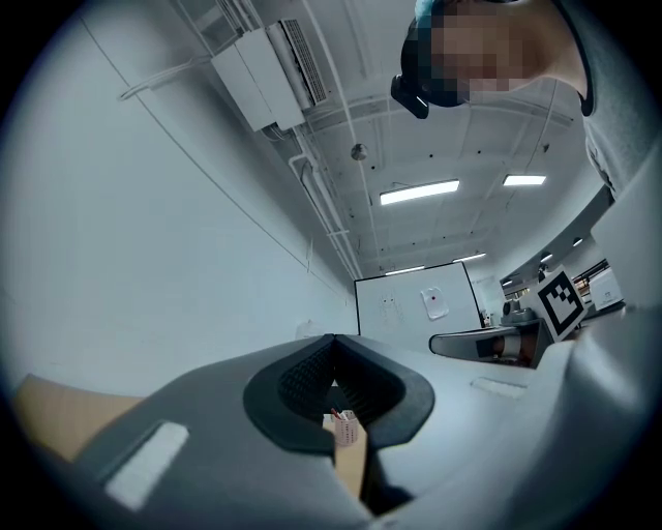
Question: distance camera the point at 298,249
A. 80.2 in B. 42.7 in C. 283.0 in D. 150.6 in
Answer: A

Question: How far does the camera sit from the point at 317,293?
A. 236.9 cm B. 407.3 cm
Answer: A

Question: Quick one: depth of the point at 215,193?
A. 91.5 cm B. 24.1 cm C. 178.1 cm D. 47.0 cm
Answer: A

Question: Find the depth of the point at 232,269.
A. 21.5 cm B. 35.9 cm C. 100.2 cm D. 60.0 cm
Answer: C

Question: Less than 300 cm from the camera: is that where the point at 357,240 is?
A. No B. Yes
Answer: A

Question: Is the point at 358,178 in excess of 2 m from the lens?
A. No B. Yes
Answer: B

